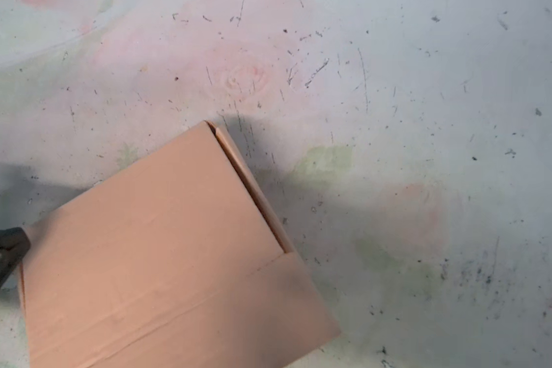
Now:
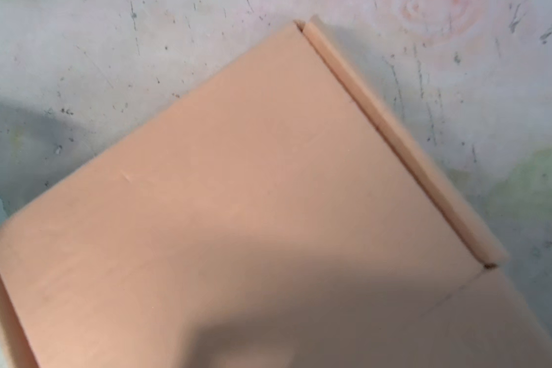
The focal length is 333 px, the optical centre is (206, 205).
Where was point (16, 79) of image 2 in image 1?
[4, 163]
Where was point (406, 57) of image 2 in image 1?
[230, 109]
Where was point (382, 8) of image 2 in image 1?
[215, 84]
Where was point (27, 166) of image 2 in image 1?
[11, 214]
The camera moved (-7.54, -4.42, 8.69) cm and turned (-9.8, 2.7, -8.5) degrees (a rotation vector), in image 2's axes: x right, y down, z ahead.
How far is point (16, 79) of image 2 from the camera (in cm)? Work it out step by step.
In image 1: (4, 163)
Lens distortion: small, but non-square pixels can throw off triangulation
Estimated depth ≈ 18.4 cm
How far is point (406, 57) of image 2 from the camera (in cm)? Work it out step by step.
In image 1: (230, 109)
Lens distortion: small, but non-square pixels can throw off triangulation
Estimated depth ≈ 16.0 cm
